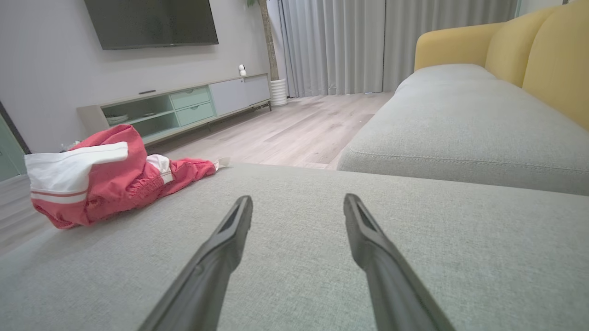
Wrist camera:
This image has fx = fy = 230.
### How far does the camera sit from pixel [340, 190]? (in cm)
It's roughly 32.5 cm from the lens.

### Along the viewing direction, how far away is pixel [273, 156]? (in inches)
It's roughly 62.4 in from the lens.

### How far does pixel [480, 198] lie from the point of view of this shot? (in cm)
26.8 cm.

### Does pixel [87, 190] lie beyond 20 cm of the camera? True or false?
True.

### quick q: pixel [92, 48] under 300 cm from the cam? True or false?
True.

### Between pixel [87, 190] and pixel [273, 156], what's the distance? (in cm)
approx 129.9 cm

